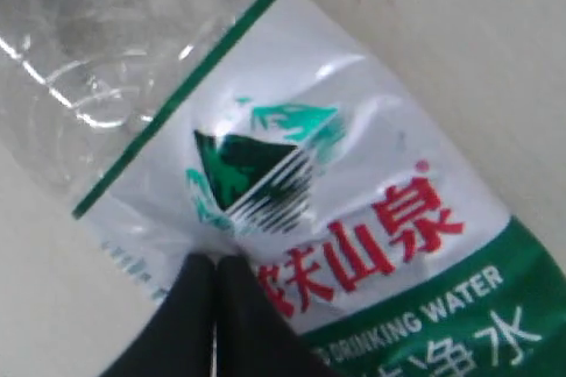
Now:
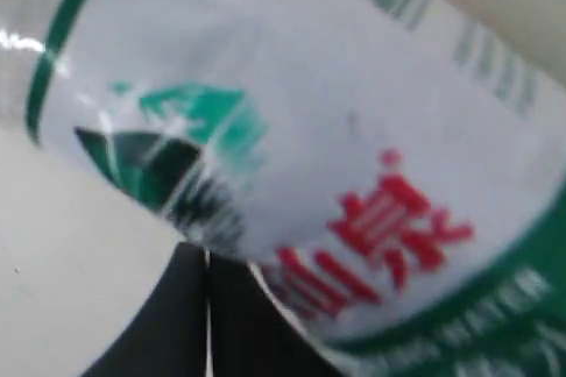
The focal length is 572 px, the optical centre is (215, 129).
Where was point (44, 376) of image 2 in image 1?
out of view
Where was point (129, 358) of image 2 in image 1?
on the gripper
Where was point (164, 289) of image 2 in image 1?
on the gripper
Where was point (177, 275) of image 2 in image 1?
on the gripper
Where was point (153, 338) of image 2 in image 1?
on the gripper
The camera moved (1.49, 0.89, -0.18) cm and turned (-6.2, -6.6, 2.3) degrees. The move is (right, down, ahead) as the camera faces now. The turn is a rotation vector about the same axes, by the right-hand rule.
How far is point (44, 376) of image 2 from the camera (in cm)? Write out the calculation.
Same point in image 1: out of view, so can't triangulate
Estimated depth ≈ 19.2 cm
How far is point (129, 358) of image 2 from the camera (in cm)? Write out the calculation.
Same point in image 1: it moves with the camera, so can't triangulate
Estimated depth ≈ 7.4 cm
